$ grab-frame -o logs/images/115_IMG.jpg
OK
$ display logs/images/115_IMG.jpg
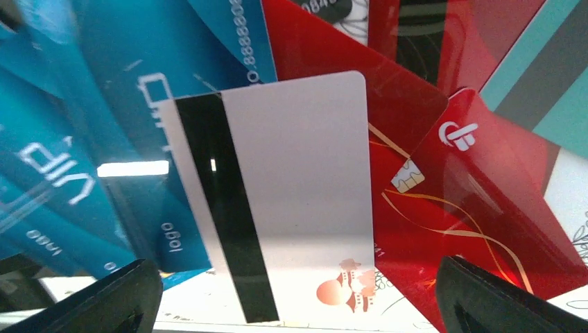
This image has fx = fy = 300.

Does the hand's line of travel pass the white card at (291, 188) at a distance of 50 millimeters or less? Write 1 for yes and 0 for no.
1

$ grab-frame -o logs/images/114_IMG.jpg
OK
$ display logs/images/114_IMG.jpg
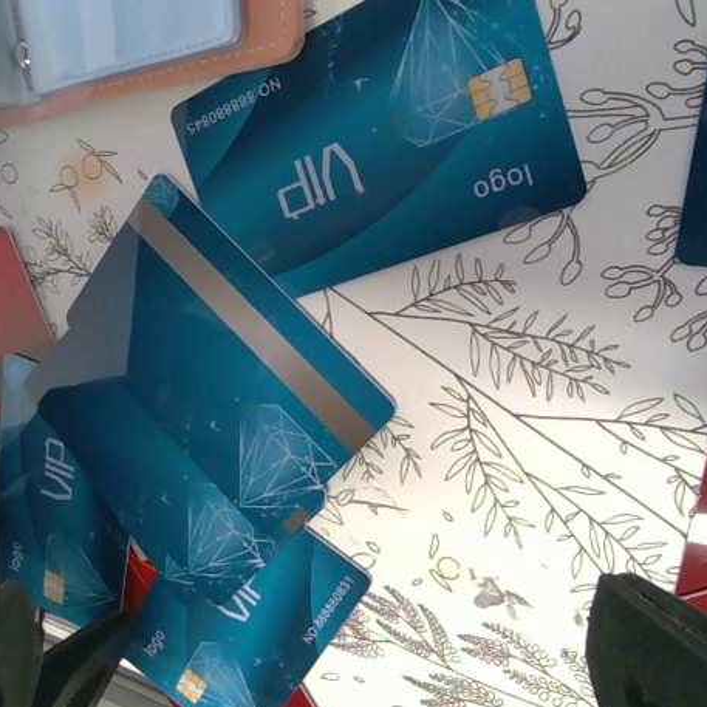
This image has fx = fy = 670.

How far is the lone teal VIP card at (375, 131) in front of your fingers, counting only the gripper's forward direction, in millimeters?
81 millimeters.

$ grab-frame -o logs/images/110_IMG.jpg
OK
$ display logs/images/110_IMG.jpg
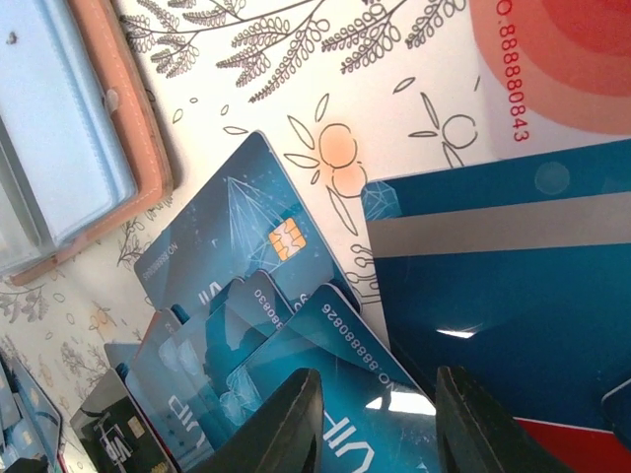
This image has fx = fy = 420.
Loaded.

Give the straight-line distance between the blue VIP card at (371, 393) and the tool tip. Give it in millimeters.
9 millimeters.

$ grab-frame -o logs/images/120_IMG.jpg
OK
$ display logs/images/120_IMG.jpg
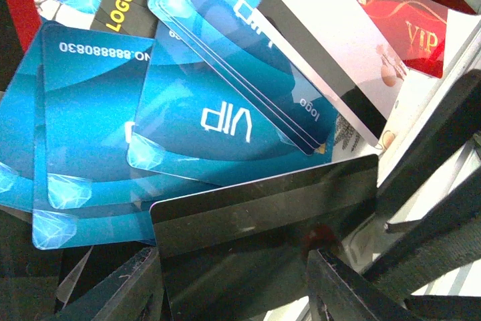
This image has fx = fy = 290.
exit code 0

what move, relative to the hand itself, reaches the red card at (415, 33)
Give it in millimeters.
Right 101 millimeters, up 68 millimeters, forward 106 millimeters.

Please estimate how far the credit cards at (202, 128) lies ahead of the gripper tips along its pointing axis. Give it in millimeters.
26 millimeters.

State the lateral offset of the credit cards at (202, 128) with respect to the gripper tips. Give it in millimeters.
Left 13 millimeters.

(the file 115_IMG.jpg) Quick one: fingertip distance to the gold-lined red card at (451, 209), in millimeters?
51 millimeters.

